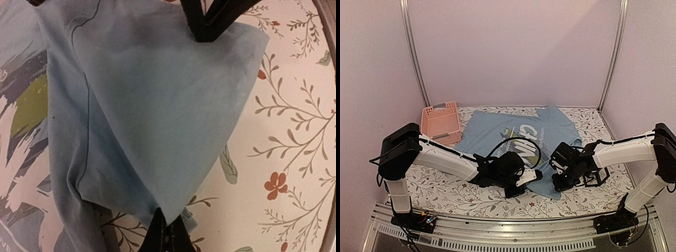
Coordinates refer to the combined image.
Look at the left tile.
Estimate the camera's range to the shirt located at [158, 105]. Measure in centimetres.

11.7 cm

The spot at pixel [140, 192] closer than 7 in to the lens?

yes

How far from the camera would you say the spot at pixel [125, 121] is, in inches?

4.6 in

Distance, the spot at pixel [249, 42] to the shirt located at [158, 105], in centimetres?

8.5 cm

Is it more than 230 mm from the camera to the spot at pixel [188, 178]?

no

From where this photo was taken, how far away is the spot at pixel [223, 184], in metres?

0.104 m

